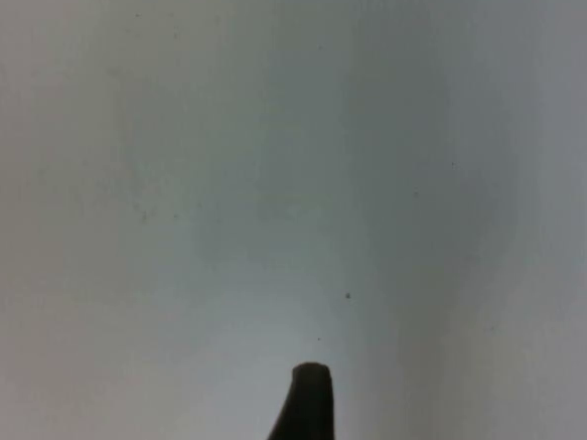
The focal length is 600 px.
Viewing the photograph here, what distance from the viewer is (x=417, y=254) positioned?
12.37 inches

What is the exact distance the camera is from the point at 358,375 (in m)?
0.314

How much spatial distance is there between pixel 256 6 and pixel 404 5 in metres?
0.076

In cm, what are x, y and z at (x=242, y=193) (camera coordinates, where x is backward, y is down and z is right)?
(-31.7, -1.4, -2.7)

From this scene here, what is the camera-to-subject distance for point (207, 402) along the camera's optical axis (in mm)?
316

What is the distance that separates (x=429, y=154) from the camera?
315mm

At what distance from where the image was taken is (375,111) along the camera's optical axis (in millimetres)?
316

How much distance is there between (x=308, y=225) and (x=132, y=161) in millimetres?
98

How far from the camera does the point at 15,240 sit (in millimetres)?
320

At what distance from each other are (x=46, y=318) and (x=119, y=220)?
2.57 inches

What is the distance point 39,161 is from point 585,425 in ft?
1.031

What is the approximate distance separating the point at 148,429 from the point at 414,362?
144mm

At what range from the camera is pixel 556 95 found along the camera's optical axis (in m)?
0.313

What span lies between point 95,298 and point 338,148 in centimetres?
15.0

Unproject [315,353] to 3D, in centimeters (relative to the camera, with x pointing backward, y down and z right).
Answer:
(-31.5, 7.0, 1.1)

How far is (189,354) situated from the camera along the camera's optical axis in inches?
12.48

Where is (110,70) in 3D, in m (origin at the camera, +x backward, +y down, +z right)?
(-0.320, -0.078, -0.095)

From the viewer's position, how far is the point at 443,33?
1.035 ft
